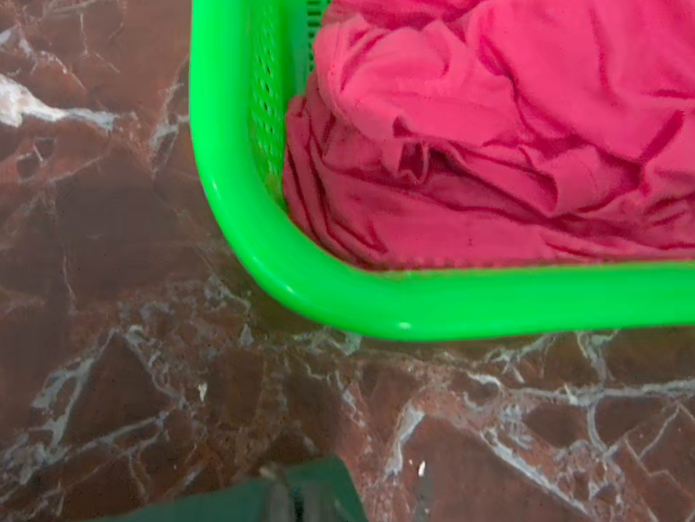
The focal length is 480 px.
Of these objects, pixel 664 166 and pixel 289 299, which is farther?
pixel 664 166

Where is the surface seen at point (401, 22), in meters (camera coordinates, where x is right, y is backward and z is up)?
(0.027, -0.249, 0.117)

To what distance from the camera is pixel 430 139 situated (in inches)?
8.21

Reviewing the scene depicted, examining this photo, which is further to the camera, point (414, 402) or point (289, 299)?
point (414, 402)

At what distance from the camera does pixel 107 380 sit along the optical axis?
0.673ft

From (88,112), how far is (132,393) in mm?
132

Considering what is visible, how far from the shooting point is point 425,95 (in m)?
0.206

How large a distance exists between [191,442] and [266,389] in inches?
1.49

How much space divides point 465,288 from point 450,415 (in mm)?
107

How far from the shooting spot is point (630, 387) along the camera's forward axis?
0.248m

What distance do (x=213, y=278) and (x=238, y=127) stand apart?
0.099 meters

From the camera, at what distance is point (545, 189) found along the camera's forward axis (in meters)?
0.219

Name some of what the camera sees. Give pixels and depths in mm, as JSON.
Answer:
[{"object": "green basket", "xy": [587, 307], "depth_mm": 144}, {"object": "pink-red t-shirt", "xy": [550, 59], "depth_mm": 220}]

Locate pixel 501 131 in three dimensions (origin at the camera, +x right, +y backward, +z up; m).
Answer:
(0.068, -0.225, 0.056)

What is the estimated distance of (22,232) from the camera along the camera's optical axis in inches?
8.26

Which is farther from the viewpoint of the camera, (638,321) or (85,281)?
(85,281)

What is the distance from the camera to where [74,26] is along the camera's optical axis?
23.4 centimetres

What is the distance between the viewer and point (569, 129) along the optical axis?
22.8 cm
